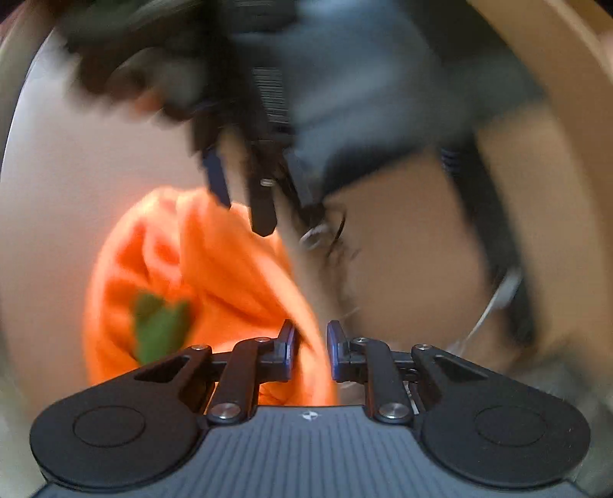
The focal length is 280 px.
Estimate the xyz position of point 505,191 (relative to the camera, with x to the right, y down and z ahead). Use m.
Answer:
(0.344, -0.105, 0.403)

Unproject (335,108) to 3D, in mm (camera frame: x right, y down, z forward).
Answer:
(34, -182, 331)

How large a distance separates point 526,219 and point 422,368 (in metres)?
0.477

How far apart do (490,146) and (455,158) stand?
0.247 feet

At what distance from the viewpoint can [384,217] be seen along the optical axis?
0.499m

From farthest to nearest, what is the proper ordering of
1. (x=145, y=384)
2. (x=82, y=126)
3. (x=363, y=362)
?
(x=82, y=126)
(x=363, y=362)
(x=145, y=384)

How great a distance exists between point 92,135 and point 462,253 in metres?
0.543

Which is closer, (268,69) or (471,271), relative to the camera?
(268,69)

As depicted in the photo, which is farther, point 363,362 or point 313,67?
point 313,67

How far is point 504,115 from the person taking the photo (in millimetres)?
257

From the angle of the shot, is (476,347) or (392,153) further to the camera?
(476,347)

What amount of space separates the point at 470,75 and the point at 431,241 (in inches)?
11.31

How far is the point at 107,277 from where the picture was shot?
16.6cm

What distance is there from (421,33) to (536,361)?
1.715 feet

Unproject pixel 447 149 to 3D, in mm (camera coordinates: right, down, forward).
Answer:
(246, -180, 440)

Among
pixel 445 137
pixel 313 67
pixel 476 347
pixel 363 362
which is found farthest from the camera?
pixel 476 347

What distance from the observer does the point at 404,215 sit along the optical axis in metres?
0.485

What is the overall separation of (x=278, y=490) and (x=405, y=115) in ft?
1.170

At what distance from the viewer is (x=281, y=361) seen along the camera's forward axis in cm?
8.8

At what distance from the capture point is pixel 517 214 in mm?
395

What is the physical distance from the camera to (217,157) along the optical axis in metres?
0.191

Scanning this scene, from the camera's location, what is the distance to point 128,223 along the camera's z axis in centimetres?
19.8

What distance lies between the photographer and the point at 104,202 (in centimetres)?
19.1
